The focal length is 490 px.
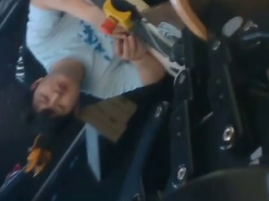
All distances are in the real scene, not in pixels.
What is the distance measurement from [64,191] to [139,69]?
8.638ft

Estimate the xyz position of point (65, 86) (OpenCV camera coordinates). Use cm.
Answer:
(-26.0, -5.3, 188.4)

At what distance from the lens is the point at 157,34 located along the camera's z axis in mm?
1456

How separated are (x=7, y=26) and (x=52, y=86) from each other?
9.503ft

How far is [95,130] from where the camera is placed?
12.344ft

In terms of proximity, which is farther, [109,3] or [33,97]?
[33,97]

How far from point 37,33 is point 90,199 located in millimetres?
1979

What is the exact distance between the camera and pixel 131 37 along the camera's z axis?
167.6 cm

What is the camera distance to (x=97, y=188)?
3.679 meters

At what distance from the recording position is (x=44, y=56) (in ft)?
6.544

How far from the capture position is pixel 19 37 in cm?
461.3

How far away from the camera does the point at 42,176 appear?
15.920 ft

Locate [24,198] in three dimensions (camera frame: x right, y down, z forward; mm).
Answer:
(-1054, 950, 4839)

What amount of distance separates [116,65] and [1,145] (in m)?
3.020

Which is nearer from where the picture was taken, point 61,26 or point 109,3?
point 109,3

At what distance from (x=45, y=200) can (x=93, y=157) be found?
1.063 m

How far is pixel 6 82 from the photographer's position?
468.7 centimetres

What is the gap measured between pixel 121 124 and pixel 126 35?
1940 mm

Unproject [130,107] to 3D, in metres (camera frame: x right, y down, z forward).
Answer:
(-0.027, 0.047, 3.578)

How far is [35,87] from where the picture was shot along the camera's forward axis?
75.82 inches
